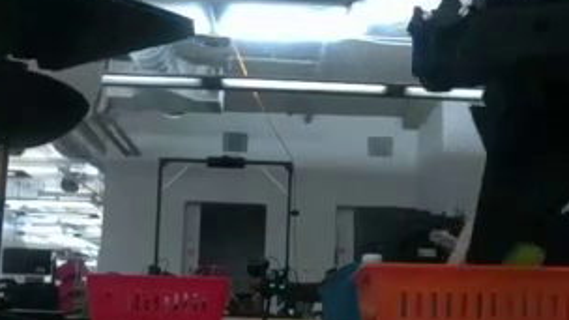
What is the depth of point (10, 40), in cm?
31.0
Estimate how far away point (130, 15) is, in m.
0.360
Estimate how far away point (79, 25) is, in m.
0.361
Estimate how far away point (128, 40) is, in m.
0.365
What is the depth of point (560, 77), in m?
0.230
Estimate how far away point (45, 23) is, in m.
0.340
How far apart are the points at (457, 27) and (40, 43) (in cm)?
26.7
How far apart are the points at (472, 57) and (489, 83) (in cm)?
11.7
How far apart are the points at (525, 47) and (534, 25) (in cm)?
0.9
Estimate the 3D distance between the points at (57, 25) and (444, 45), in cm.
21.4
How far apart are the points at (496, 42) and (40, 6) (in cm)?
24.5
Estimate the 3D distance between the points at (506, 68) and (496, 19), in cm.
2.0
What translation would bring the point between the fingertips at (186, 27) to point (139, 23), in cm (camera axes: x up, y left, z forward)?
-0.8, 2.3, -2.9
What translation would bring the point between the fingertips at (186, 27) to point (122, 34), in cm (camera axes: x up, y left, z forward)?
-1.5, 3.3, -2.9
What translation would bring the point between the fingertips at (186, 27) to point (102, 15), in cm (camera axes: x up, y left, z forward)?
-0.5, 4.5, -3.3
